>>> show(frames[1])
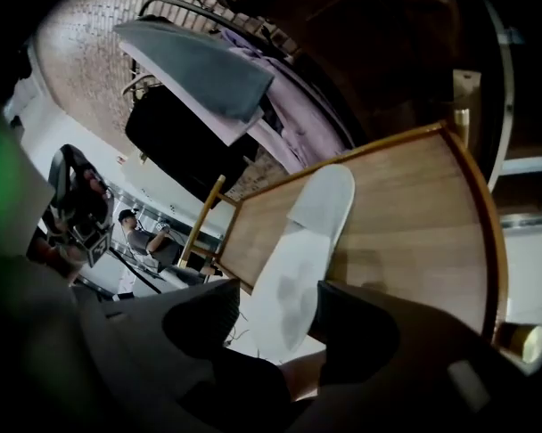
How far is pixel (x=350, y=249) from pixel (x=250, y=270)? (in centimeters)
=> About 24.3 centimeters
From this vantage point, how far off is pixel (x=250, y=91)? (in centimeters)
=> About 19.0 centimeters
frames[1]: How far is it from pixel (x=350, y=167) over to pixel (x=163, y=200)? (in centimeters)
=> About 203.2 centimeters
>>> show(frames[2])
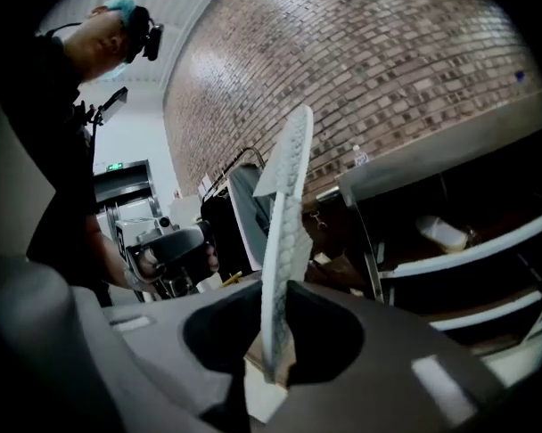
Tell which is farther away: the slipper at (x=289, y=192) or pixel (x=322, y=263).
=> Pixel (x=322, y=263)
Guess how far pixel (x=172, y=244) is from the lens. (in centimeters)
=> About 13.5 centimeters
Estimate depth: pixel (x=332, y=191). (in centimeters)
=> About 33.3 centimeters
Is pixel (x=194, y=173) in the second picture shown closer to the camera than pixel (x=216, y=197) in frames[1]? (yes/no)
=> No
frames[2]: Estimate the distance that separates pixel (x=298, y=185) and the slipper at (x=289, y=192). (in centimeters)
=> About 0.9 centimeters
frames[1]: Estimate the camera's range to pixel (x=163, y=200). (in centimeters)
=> About 151.6 centimeters
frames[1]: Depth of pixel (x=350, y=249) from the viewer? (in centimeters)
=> About 16.0 centimeters
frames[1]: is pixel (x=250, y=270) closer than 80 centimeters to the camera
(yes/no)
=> Yes
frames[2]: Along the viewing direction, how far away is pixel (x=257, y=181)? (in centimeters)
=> About 80.1 centimeters
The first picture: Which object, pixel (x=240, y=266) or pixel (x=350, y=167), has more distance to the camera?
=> Pixel (x=240, y=266)
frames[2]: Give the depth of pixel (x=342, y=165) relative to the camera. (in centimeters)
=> About 66.8 centimeters
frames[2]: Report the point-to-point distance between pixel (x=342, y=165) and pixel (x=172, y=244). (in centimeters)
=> About 80.5 centimeters
